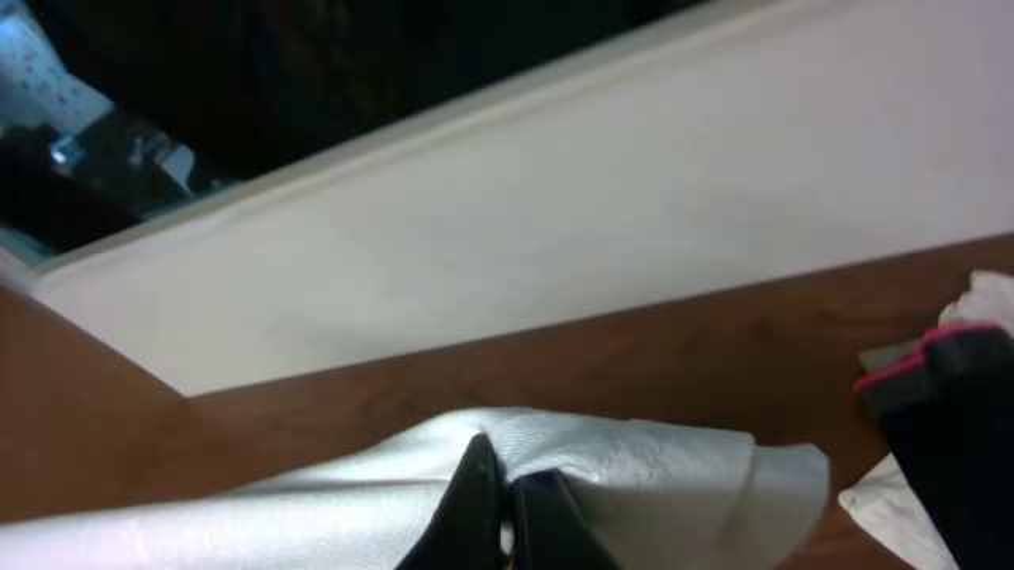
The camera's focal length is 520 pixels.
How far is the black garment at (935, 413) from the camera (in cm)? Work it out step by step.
True size ~ 17.6 cm
Edges: (935, 331), (935, 524)
Size in pixels = 524 - 331 = 193 px
Depth = focal length * true size / size in pixels = 520 * 17.6 / 193 = 47.4 cm
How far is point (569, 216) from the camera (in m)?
0.668
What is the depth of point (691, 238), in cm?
67.3
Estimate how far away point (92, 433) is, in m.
0.955
